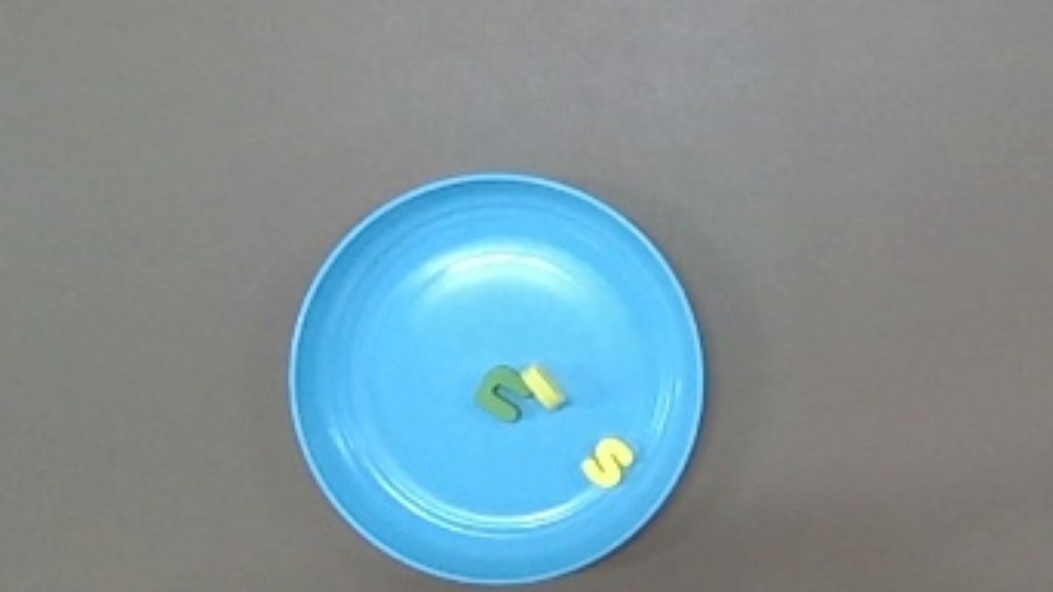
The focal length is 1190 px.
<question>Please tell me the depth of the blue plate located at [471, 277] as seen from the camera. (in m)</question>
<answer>Relative to the camera, the blue plate located at [471, 277] sits at a depth of 0.59 metres.</answer>
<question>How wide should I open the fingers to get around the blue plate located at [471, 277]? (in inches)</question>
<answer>Measured across, the blue plate located at [471, 277] comes to 8 inches.</answer>
